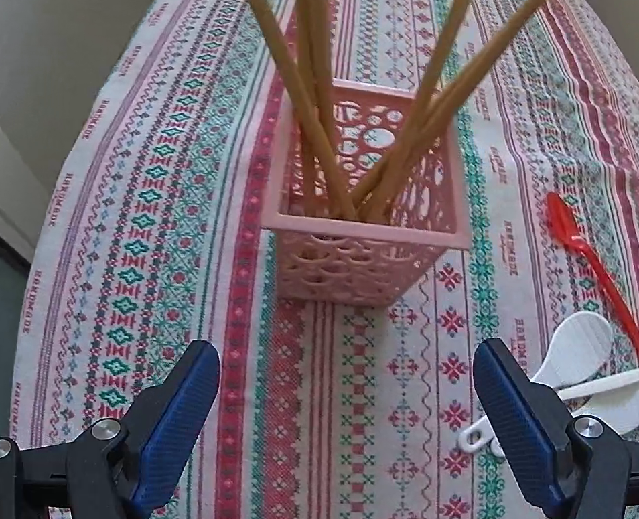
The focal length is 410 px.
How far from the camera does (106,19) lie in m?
0.619

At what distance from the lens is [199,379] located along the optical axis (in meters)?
0.100

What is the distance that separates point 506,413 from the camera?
0.282ft

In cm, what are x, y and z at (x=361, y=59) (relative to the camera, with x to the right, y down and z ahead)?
(3.4, -17.2, 32.5)

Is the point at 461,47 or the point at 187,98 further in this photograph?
the point at 461,47

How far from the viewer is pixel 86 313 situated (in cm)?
21.5

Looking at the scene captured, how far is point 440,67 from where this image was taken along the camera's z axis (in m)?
0.150

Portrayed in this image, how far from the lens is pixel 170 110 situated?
0.282 meters

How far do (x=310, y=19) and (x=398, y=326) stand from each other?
0.557 feet

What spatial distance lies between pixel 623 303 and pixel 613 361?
0.149ft

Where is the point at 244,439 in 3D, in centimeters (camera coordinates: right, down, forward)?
(-4.0, 9.6, 20.3)

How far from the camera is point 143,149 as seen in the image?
261mm

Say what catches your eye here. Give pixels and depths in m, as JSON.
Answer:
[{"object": "striped tablecloth", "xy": [224, 195], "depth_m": 0.253}, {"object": "pink basket", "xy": [365, 249], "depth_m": 0.156}]

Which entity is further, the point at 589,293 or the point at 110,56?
the point at 110,56

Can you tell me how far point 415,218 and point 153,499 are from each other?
169 millimetres

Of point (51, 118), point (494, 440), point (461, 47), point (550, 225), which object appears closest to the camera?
point (494, 440)

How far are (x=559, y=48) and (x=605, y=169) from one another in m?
0.188

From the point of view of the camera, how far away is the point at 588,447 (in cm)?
6.3
